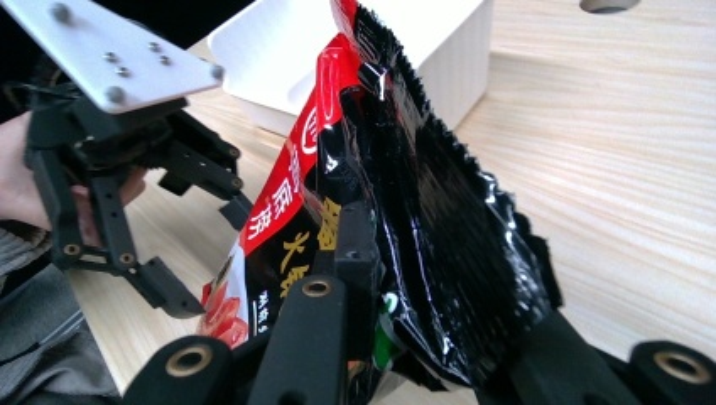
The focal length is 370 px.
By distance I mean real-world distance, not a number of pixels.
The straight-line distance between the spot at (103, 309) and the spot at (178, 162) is 15.9 centimeters.
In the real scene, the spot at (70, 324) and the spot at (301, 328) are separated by 153.4 centimeters, point to point.
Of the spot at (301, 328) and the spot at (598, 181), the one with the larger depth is the spot at (598, 181).
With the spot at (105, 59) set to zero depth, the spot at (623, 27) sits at 16.6 centimeters.
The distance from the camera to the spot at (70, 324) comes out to 120.7 centimeters.
